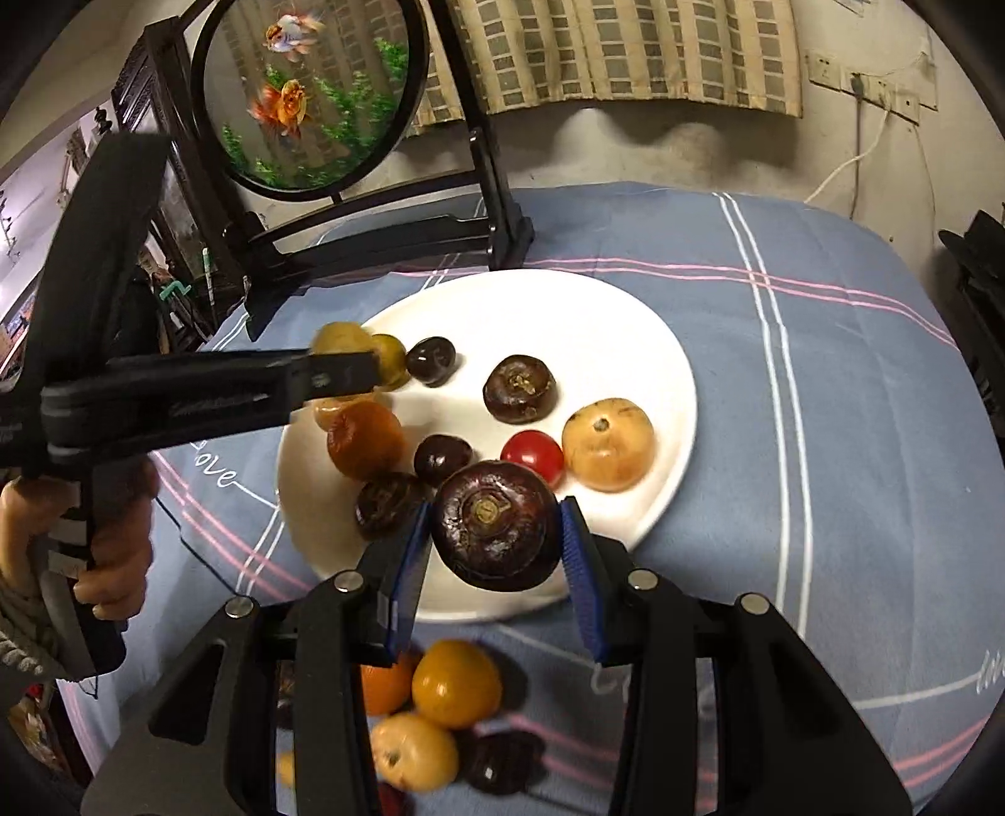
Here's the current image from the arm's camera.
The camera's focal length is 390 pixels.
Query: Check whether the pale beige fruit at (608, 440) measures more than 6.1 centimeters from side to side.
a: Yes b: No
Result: b
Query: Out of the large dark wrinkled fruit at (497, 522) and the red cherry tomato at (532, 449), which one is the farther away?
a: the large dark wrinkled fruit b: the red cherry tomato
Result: b
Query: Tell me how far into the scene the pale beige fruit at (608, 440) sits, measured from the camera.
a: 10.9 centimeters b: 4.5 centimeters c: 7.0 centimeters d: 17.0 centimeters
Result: d
